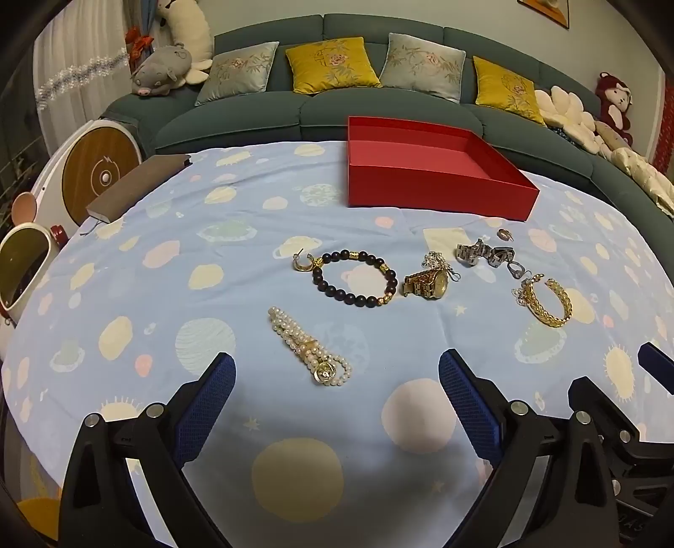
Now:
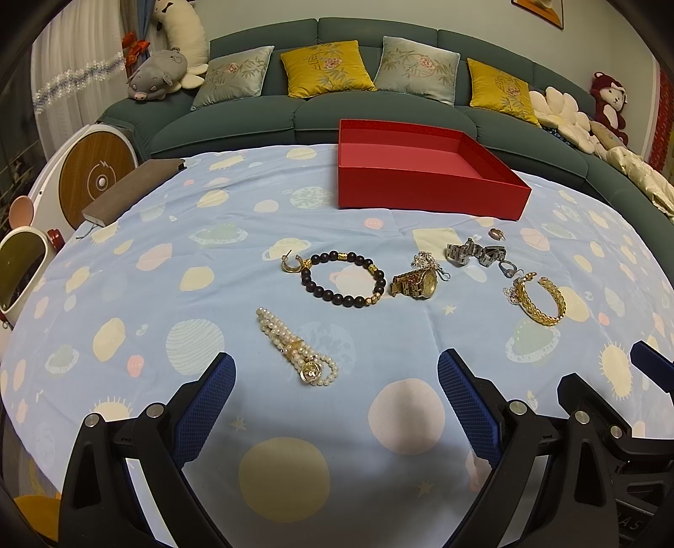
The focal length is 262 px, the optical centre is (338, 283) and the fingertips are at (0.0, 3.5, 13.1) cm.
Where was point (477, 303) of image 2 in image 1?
[487, 304]
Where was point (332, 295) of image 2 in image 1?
[344, 295]
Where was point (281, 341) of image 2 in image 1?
[294, 341]
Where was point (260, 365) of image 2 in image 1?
[274, 365]
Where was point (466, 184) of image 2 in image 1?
[474, 183]
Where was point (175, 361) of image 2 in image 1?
[185, 360]
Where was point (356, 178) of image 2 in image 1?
[366, 177]
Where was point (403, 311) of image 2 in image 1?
[415, 311]
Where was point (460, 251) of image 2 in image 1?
[470, 252]
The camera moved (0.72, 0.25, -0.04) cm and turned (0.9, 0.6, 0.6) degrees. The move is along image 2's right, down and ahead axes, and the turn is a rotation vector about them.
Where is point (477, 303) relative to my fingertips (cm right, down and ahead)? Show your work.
In image 1: (487, 304)
Lens distortion: too large to triangulate
Estimated depth ≈ 19.0 cm
Right of the camera ≈ 11.3 cm
Down from the camera ≈ 1.6 cm
Offset = (right, down, depth) - fingertips = (11.3, 1.6, 19.0) - (0.0, 3.5, 13.1) = (11.3, -1.9, 5.9) cm
If I closed now, would that point be between the fingertips? no
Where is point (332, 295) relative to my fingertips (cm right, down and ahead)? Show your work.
In image 1: (344, 295)
Lens distortion: small
With the camera's turn undone = (344, 295) rotated by (-0.9, -0.6, -0.6) degrees = (341, 299)
Disparity in x = 341 - 332 = 9 px, too small to triangulate
Estimated depth ≈ 19.3 cm
Right of the camera = (x - centre x) · depth / focal length = (332 - 338) · 19.3 / 262 = -0.4 cm
Down from the camera = (y - centre y) · depth / focal length = (295 - 283) · 19.3 / 262 = 0.9 cm
Offset = (right, down, depth) - fingertips = (-0.4, 0.9, 19.3) - (0.0, 3.5, 13.1) = (-0.4, -2.6, 6.2) cm
If I closed now, would that point be between the fingertips? no
